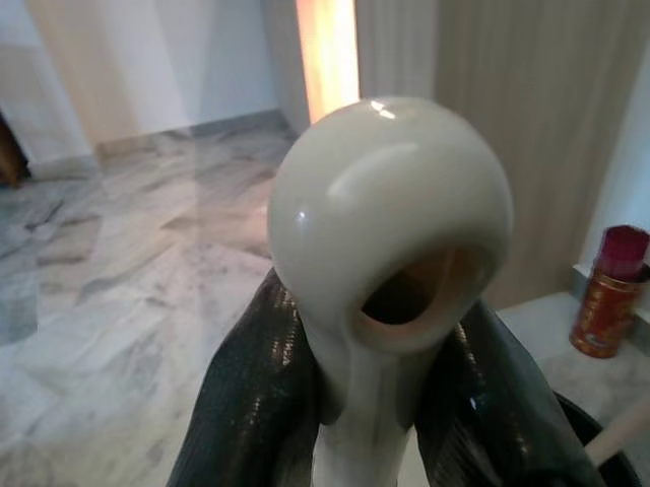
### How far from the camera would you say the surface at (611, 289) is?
That's 33.4 inches.

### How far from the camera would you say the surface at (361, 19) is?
That's 38.1 inches.

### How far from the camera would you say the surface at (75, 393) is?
That's 40.8 inches.

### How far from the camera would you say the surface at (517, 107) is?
That's 31.7 inches.

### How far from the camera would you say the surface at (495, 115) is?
That's 31.6 inches.

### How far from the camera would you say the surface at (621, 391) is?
That's 34.7 inches.

